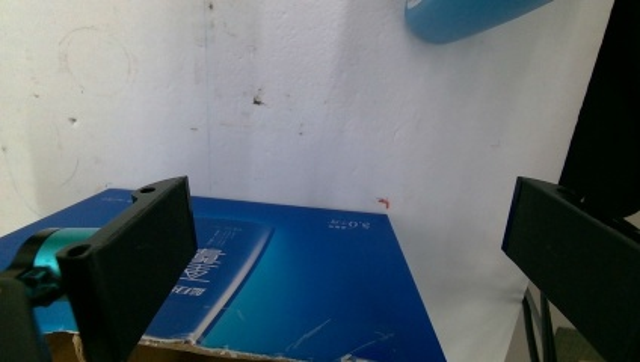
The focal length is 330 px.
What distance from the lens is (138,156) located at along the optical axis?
277 mm

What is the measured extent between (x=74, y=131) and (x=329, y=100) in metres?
0.215

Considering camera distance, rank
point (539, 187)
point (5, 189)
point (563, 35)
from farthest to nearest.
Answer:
point (5, 189) > point (563, 35) > point (539, 187)

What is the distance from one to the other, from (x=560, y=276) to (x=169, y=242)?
0.322 feet

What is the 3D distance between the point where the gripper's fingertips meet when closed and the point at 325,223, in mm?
144

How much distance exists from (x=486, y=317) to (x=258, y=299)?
0.854ft

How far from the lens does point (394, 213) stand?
0.288m

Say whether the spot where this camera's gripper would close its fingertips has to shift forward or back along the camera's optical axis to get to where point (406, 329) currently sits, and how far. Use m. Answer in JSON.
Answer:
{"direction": "forward", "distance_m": 0.037}

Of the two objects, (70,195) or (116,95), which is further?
(70,195)

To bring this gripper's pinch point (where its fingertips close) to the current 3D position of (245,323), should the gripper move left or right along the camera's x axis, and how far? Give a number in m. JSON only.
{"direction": "left", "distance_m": 0.043}

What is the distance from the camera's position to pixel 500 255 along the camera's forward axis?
299mm

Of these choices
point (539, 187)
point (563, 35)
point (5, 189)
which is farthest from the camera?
point (5, 189)

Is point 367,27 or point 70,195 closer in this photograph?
point 367,27

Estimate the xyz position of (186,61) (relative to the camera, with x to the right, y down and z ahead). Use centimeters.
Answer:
(-10.4, -9.3, 25.4)

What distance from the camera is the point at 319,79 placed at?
25.6 centimetres

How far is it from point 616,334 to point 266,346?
112 millimetres

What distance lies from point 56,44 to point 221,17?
131mm

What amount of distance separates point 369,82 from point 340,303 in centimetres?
16.9

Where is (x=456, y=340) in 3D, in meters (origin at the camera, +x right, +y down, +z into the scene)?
(0.137, 0.160, 0.327)

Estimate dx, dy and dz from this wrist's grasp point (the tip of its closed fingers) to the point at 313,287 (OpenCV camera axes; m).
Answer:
(-0.013, 0.049, 0.062)

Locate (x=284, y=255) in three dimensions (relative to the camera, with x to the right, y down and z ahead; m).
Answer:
(-0.022, 0.046, 0.204)

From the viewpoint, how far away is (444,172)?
27.6 centimetres

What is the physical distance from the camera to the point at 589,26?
24.2 cm

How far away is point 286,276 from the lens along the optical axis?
182 mm

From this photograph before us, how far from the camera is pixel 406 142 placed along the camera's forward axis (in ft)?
0.884

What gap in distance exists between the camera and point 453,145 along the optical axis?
26.9 cm

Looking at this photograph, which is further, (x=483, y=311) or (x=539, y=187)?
(x=483, y=311)
